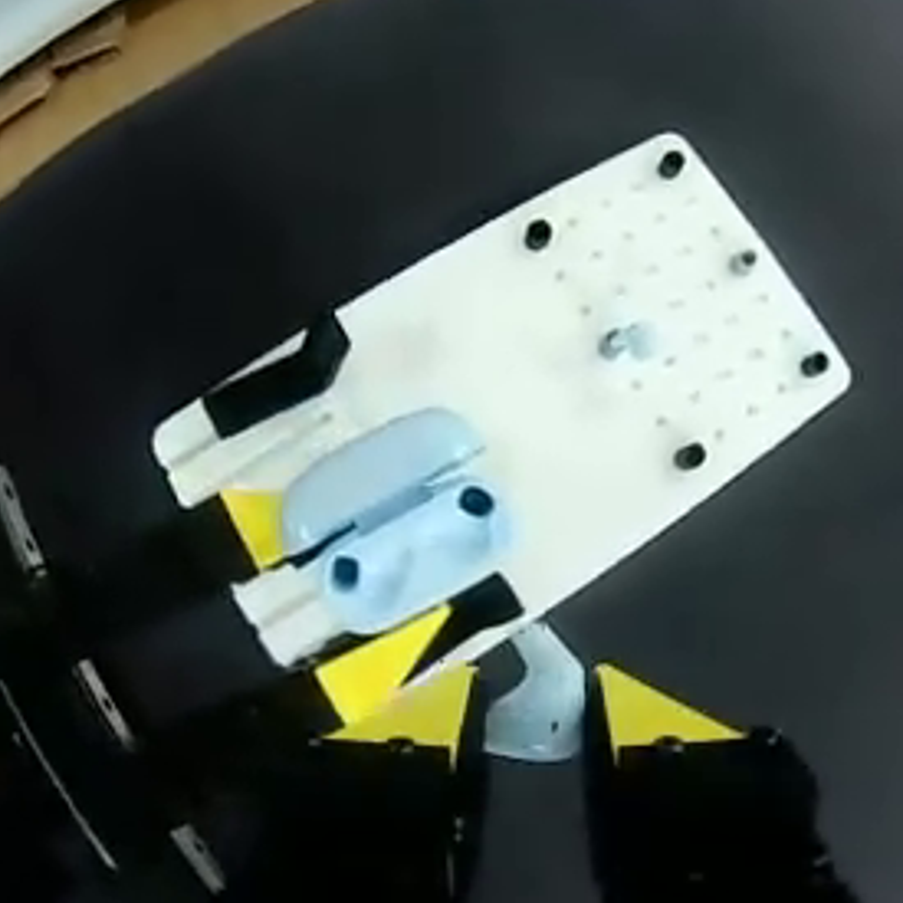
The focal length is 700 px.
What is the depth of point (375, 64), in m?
0.326
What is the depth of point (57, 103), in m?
1.013
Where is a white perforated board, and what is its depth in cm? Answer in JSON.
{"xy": [484, 333], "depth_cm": 30.4}
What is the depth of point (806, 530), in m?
0.315
